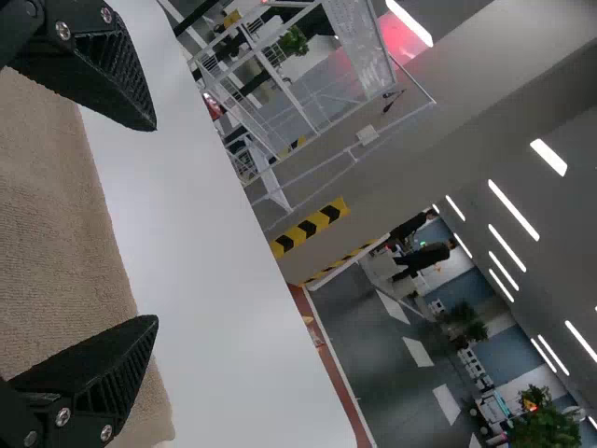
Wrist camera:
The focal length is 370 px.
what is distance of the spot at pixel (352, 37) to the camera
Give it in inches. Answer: Around 67.8 in
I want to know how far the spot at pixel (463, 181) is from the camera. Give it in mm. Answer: Around 2796 mm
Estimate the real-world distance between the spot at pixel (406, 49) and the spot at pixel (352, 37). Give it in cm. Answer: Around 152.0 cm
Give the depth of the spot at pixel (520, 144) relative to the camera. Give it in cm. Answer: Around 267.1 cm
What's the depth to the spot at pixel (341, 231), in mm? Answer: Around 2675 mm
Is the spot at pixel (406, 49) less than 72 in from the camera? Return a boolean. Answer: False
